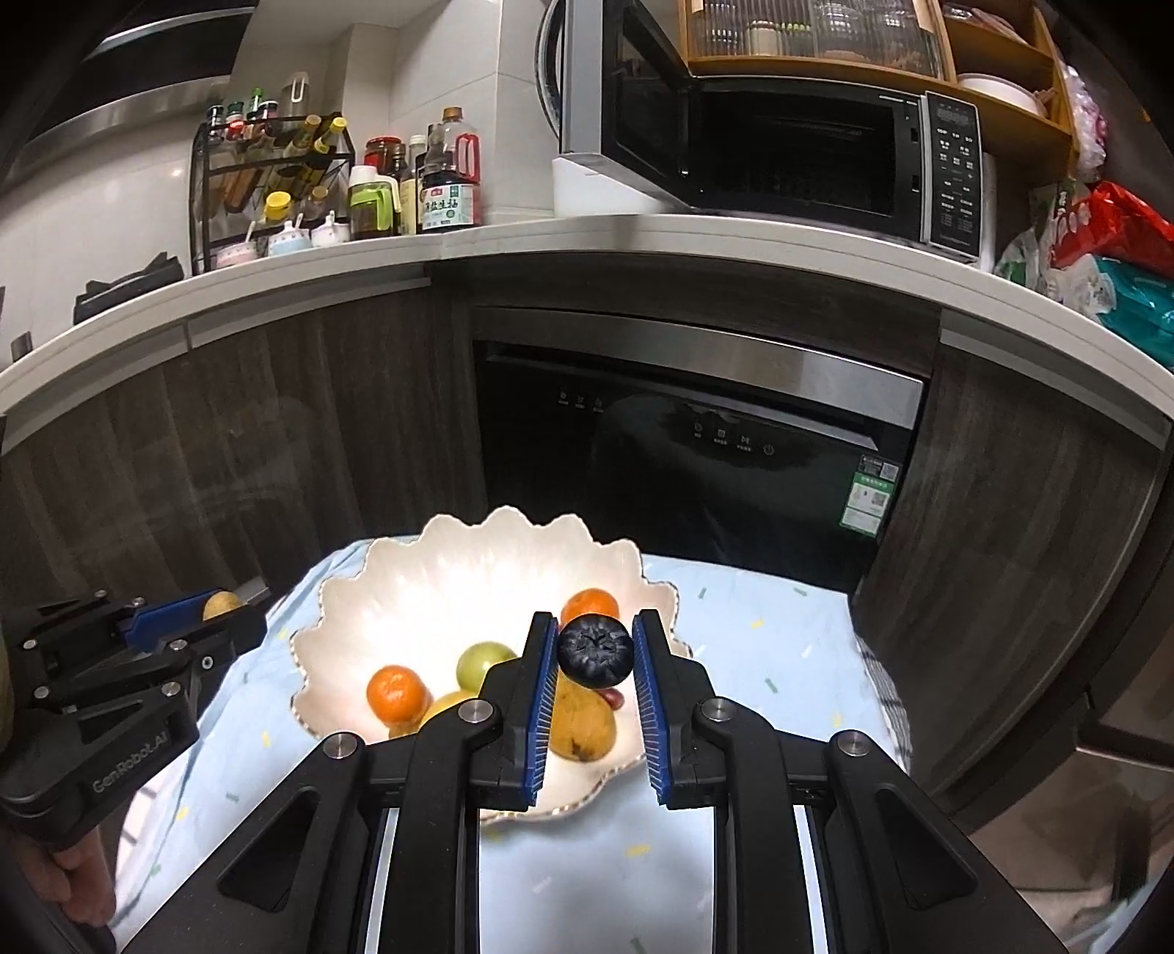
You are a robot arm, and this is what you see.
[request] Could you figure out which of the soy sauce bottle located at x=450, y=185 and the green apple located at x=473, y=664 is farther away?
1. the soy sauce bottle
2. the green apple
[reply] 1
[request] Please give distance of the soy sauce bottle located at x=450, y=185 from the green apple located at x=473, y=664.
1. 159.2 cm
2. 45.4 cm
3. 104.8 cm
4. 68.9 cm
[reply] 4
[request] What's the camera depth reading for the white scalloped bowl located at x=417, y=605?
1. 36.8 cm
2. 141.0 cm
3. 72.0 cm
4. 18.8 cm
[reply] 1
